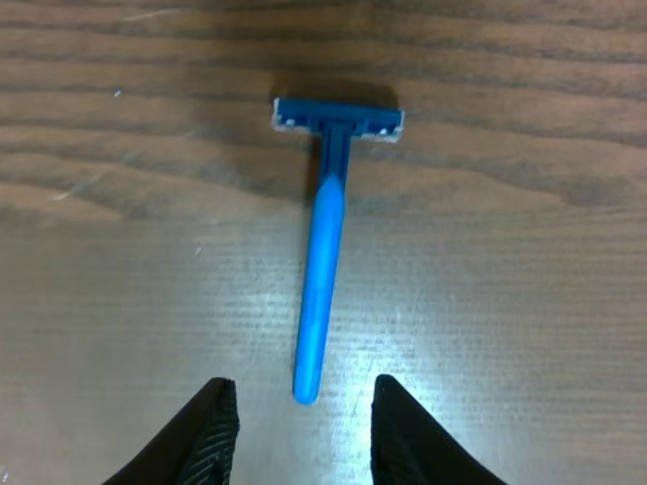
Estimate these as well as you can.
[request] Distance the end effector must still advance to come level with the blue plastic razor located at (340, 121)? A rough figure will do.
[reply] 0.07 m
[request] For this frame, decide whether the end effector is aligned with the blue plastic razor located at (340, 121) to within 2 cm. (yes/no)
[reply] No
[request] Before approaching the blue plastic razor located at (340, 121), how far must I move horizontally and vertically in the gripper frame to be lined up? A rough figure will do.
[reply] Right 0.02 m and up 0.05 m
